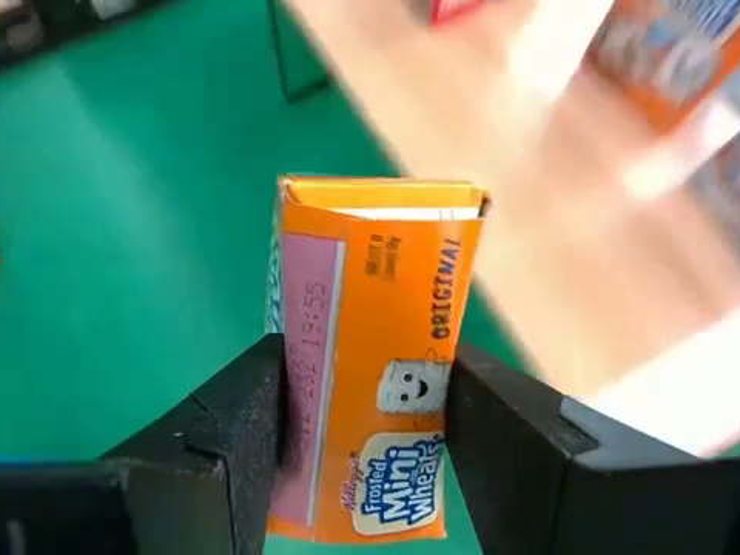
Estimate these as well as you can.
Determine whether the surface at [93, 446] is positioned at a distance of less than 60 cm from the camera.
yes
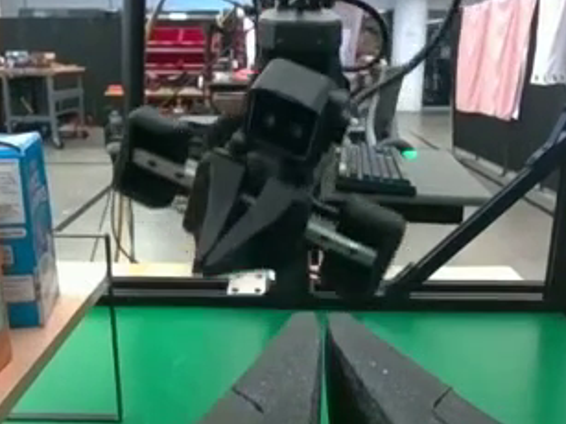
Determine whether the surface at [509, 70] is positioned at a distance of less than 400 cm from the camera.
no
